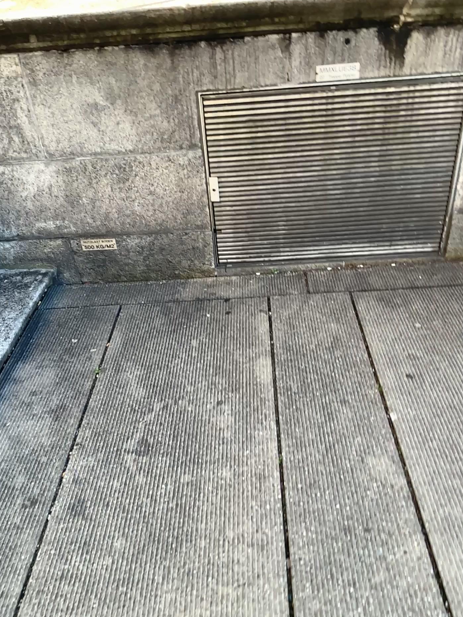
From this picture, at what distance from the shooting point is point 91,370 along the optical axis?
2.26 m

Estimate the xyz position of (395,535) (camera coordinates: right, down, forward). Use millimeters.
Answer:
(476, 657, 1532)

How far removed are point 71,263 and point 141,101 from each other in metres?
0.94

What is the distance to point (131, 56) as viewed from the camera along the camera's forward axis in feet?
7.19

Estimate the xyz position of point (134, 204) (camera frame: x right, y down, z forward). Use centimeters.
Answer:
(-48, -51, 259)

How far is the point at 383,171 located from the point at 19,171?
67.7 inches

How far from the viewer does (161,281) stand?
9.25 ft

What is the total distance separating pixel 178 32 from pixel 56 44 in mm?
507

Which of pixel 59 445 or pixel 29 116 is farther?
pixel 29 116

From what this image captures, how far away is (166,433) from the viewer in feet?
6.34

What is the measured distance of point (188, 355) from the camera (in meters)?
2.30

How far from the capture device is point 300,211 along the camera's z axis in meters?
2.58

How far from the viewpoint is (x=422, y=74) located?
219 cm

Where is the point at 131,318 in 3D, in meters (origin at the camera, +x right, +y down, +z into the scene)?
(-0.49, 0.05, 2.58)

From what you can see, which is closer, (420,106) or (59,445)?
(59,445)

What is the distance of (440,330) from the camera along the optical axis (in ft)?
7.55

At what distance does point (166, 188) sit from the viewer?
2535 millimetres

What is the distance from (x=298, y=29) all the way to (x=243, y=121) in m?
0.43

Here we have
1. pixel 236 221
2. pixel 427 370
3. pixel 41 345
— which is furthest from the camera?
pixel 236 221

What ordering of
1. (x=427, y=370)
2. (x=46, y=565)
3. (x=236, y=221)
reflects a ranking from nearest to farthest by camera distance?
1. (x=46, y=565)
2. (x=427, y=370)
3. (x=236, y=221)

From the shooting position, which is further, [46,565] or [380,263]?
[380,263]

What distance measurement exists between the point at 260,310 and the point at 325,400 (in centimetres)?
67

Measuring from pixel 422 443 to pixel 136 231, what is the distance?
65.7 inches
